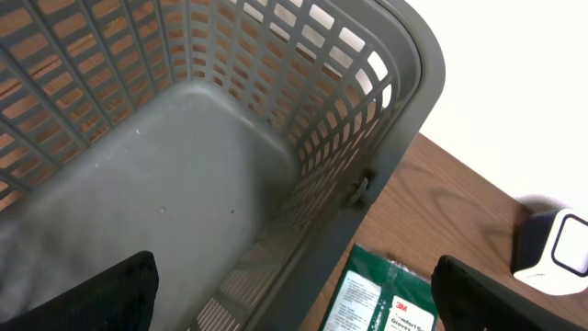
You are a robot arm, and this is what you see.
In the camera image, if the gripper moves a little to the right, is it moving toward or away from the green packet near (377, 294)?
Toward
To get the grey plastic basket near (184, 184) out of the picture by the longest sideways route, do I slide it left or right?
Right
